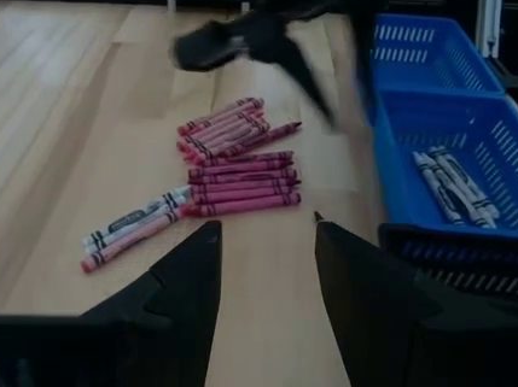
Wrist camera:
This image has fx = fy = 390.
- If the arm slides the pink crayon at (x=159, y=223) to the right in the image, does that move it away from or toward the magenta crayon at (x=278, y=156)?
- toward
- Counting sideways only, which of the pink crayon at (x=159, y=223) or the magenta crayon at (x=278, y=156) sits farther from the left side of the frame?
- the magenta crayon
